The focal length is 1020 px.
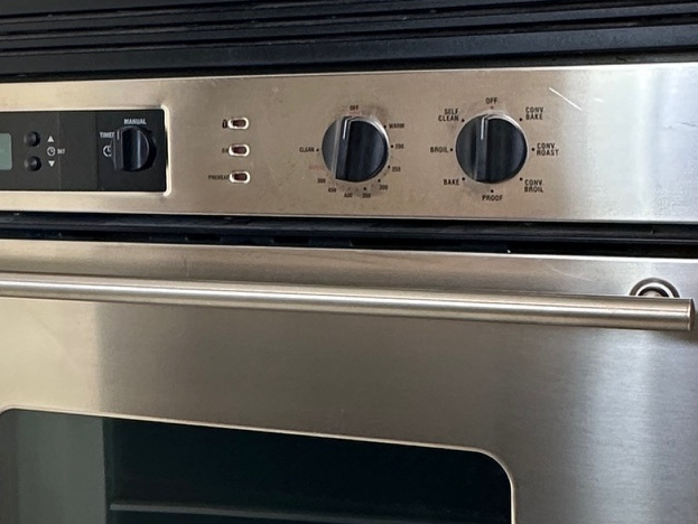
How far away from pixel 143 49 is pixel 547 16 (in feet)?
0.94

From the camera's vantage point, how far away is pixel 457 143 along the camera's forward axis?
621 millimetres

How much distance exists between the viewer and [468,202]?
628 mm

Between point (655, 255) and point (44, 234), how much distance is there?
451mm

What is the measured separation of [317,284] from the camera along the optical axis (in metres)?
0.68

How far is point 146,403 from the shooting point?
74 centimetres

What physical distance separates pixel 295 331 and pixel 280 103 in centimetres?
15

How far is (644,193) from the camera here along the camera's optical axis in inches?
23.1

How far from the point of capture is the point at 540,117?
60cm

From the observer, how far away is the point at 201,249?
2.35 ft

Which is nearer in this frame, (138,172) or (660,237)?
(660,237)

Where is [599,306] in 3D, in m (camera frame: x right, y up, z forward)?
(0.14, -0.02, 0.59)

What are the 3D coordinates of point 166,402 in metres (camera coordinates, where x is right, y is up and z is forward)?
(-0.13, -0.10, 0.73)

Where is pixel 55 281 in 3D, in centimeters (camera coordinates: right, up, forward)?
(-21, -1, 74)

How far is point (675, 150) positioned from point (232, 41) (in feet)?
0.98

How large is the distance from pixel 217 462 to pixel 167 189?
192mm

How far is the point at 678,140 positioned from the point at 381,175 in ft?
0.60

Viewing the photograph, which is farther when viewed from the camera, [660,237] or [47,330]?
[47,330]

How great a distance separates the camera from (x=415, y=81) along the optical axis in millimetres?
630

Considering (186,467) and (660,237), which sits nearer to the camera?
(660,237)

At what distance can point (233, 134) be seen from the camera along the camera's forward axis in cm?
68
